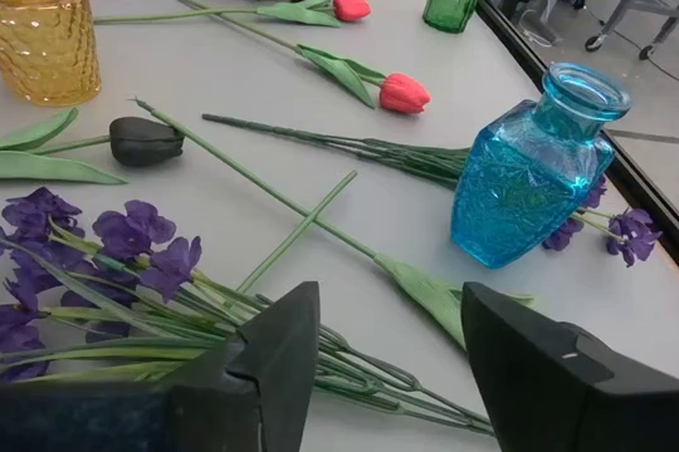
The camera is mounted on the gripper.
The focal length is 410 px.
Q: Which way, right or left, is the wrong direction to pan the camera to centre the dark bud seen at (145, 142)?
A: Right
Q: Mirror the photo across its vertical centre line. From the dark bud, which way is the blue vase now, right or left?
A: Left
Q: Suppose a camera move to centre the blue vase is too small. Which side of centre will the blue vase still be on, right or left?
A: Right
